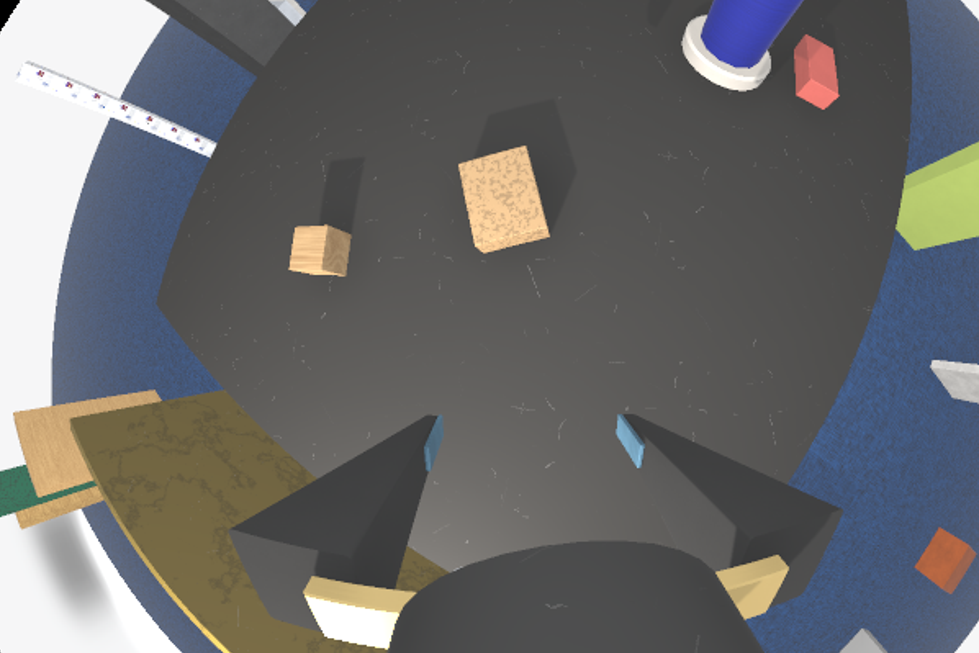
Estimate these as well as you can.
Q: Project the fingertip-to-pixel 650,94 vector onto the approach axis: how long is it in mm?
A: 157 millimetres
Q: Project the fingertip-to-box at 503,200 vector onto the approach axis: how long is it in mm?
A: 129 millimetres
Q: Project the fingertip-to-block at 320,251 vector onto the approach axis: how long is it in mm?
A: 141 millimetres
Q: Project the fingertip-to-block at 816,72 vector onto the approach axis: how long is it in mm?
A: 103 millimetres
Q: Project the fingertip-to-pixel 305,187 vector onto the approach axis: how long is it in mm?
A: 200 millimetres
Q: Project the fingertip-to-pixel 360,265 vector onto the approach axis: how long is it in mm?
A: 173 millimetres
Q: vertical offset of the box at 503,200 from the tool axis in the end effector's frame in mm?
A: Up 116 millimetres
Q: to point at the block at 816,72 how must the gripper move in left right and up down
[mm]
A: Right 281 millimetres, up 277 millimetres
